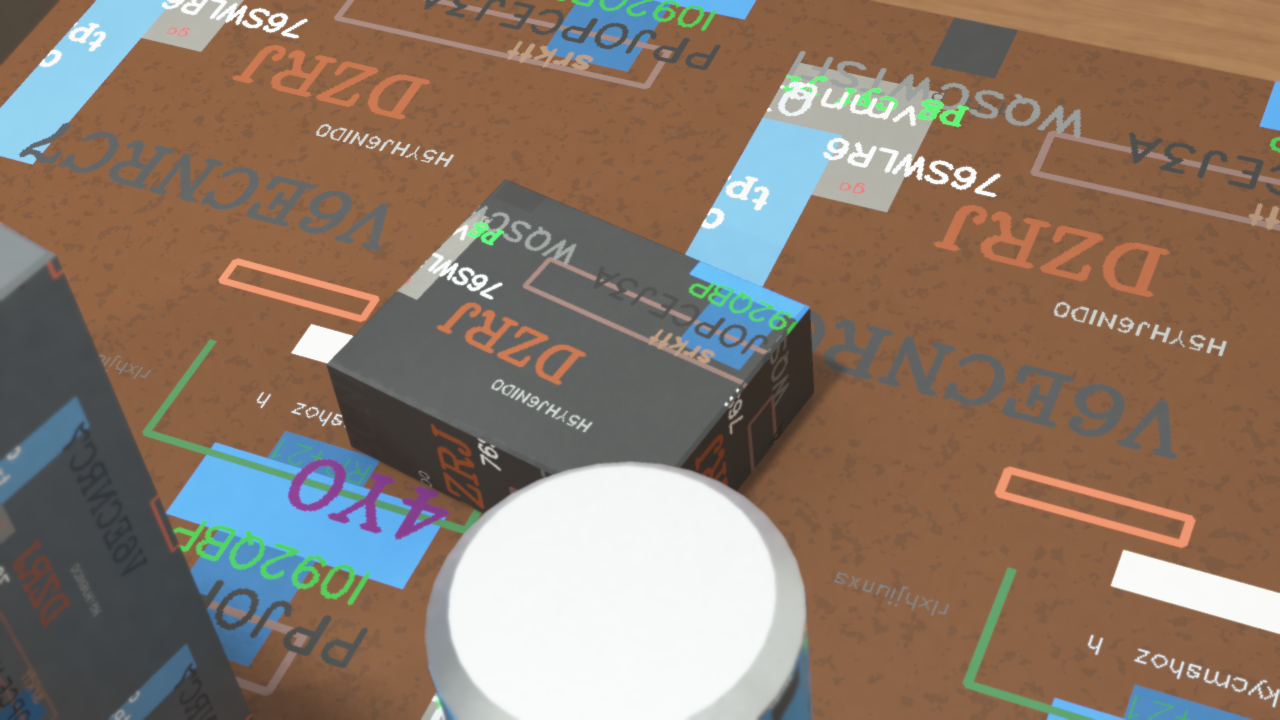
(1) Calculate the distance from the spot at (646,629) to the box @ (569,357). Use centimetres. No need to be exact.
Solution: 18 cm
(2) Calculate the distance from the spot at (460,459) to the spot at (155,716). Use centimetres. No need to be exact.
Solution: 12 cm
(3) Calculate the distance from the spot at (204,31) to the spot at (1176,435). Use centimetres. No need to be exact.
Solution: 29 cm
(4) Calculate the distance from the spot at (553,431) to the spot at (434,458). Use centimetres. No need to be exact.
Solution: 3 cm
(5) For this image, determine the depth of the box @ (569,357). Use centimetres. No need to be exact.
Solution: 46 cm
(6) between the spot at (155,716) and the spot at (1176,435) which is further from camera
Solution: The spot at (1176,435)
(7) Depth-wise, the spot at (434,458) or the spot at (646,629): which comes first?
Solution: The spot at (646,629)
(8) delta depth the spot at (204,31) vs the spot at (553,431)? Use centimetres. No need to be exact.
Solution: 15 cm
